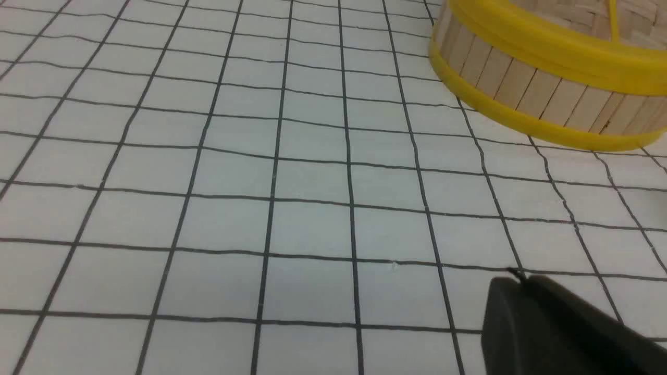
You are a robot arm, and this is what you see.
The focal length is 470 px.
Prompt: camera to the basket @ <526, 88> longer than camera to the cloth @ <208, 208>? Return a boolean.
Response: true

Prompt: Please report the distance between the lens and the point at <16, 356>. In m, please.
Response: 0.203 meters

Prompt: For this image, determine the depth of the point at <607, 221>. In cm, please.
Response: 31.6 centimeters

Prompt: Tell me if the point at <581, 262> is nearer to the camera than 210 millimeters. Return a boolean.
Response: false

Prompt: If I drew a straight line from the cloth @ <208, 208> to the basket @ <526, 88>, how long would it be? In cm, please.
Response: 24.6 centimeters

